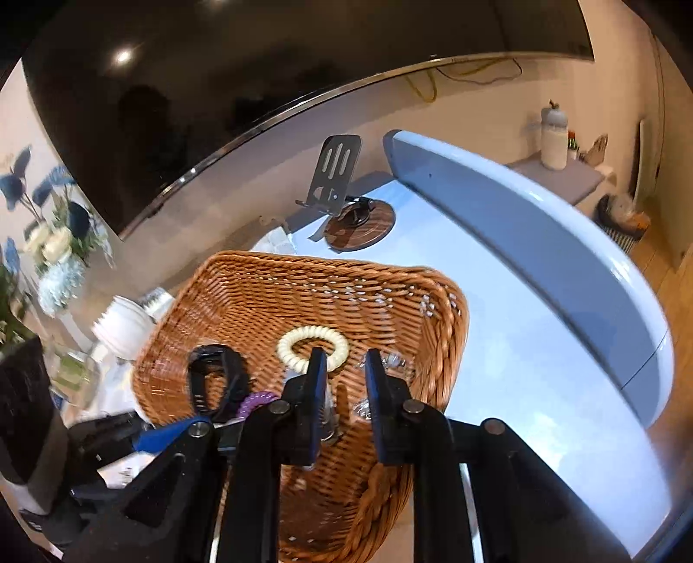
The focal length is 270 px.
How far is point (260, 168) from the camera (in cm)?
35.1
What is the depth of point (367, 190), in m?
0.38
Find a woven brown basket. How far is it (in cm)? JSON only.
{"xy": [241, 299], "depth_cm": 29.8}
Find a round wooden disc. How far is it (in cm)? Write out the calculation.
Position in the image: (345, 239)
Edges: (327, 242), (394, 213)
Span in pixels = √((394 − 327)² + (242 − 213)²) = 73 px
Real span ≈ 9.0 cm
Depth = focal length × real span / span in pixels = 270 × 9.0 / 73 = 33.3 cm
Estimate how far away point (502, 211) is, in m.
0.19
